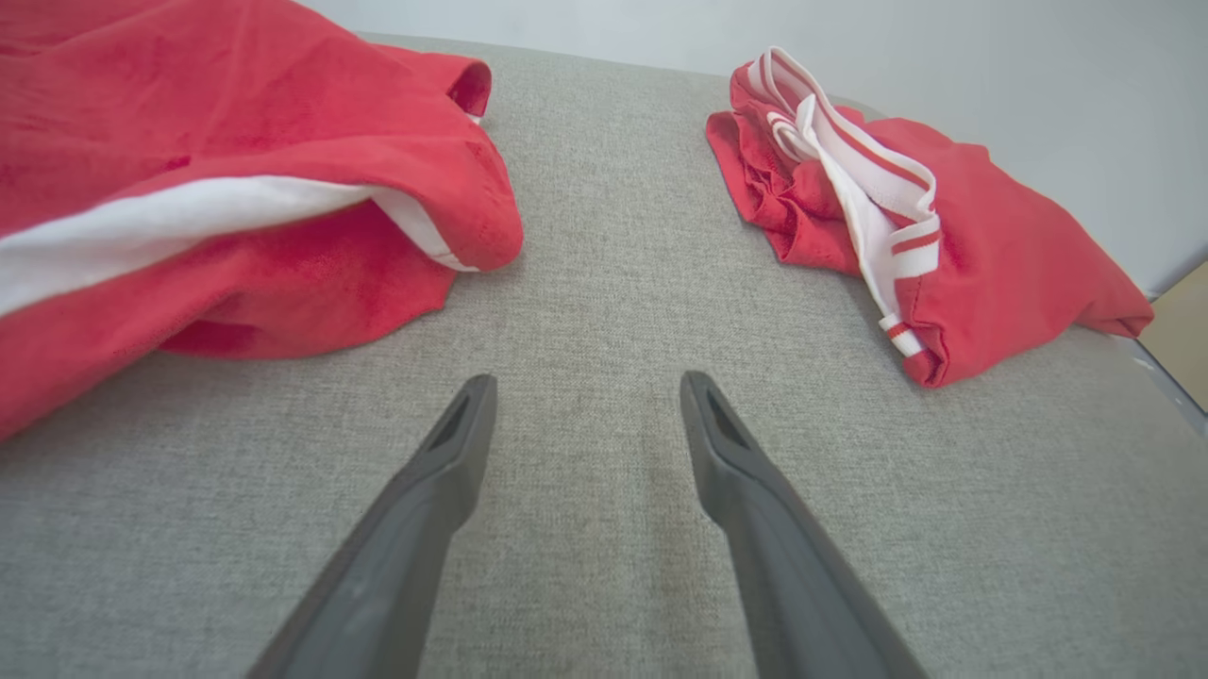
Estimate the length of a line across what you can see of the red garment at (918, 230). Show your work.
Physical size ≈ 19.7 cm
Opposite edges: (738, 69), (1042, 342)
Size in pixels = √((1042 − 738)² + (342 − 69)²) = 409 px
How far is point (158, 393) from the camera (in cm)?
12.4
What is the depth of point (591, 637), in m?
0.11
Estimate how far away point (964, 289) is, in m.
0.17
